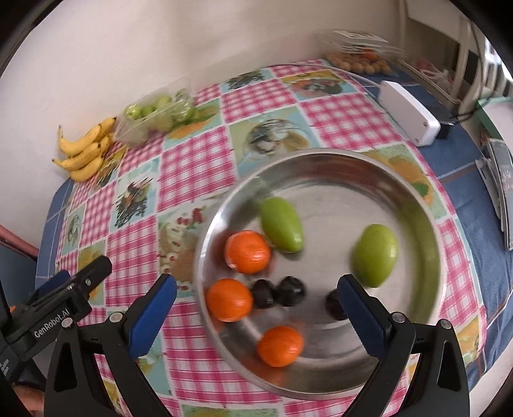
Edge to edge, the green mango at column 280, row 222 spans 3.3 cm.
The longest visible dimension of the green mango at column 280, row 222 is 5.6 cm.
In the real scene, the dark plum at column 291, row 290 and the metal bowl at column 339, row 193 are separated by 11.6 cm, point to point.
